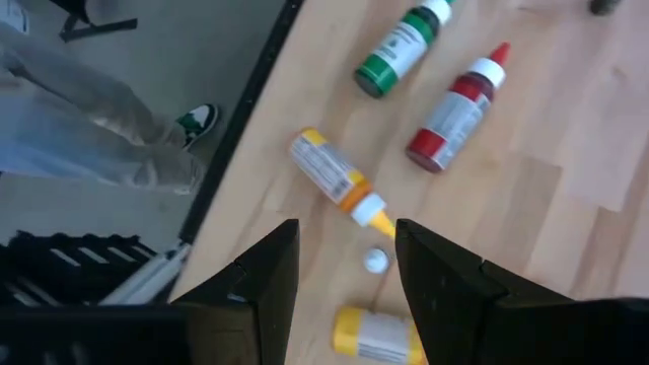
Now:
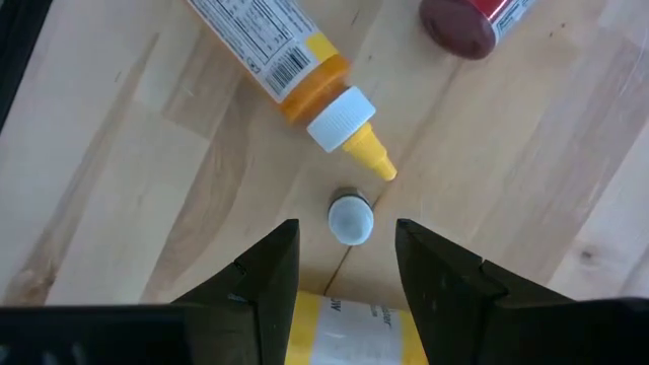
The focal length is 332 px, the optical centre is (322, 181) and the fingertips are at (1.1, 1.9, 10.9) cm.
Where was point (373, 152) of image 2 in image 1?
[384, 224]
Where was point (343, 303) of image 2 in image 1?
[378, 312]
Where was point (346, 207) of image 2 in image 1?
[373, 254]
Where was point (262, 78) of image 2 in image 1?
[329, 193]
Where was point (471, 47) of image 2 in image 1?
[432, 169]
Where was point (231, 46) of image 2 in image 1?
[314, 180]
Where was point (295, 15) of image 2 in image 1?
[342, 164]
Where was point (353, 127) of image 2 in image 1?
[373, 212]
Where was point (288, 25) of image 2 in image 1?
[339, 169]
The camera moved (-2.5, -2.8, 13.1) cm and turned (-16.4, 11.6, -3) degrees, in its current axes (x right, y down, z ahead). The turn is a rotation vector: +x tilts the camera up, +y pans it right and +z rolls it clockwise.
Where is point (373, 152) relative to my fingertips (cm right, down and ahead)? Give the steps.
In image 1: (384, 224)
Lens distortion: small
With the camera's turn undone = (384, 224) rotated by (16.4, -11.6, 3) degrees = (316, 129)
Shift in x = 316 - 373 = -57 px
Pixels from centre = 316 - 322 = -6 px
Depth = (focal length × move right - pixels from centre × move ahead) / shift = (332 × (-2.5) - (-6) × 13.1) / (-57) = (-830 - (-78.6)) / (-57) = -751.4 / (-57) = 13.2 cm
Right of the camera = (x - centre x) × depth / focal length = (373 - 322) × 13.2 / 332 = 2.0 cm
Down from the camera = (y - centre y) × depth / focal length = (152 - 181) × 13.2 / 332 = -1.2 cm
Offset = (right, down, depth) - fingertips = (2.0, -1.2, 13.2) - (1.1, 1.9, 10.9) = (0.9, -3.1, 2.3) cm
Between the fingers? no
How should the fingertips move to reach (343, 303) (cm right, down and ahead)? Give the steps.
In image 1: (378, 312)
Lens distortion: small
With the camera's turn undone = (378, 312) rotated by (16.4, -11.6, 3) degrees = (304, 211)
Shift in y = 211 - 303 = -92 px
Pixels from centre = 211 - 181 = 30 px
Depth = (focal length × move down - pixels from centre × move ahead) / shift = (332 × (-2.8) - 30 × 13.1) / (-92) = (-929.6 - 393) / (-92) = -1322.6 / (-92) = 14.4 cm
Right of the camera = (x - centre x) × depth / focal length = (343 - 322) × 14.4 / 332 = 0.9 cm
Down from the camera = (y - centre y) × depth / focal length = (303 - 181) × 14.4 / 332 = 5.3 cm
Offset = (right, down, depth) - fingertips = (0.9, 5.3, 14.4) - (1.1, 1.9, 10.9) = (-0.2, 3.4, 3.5) cm
Between the fingers? no
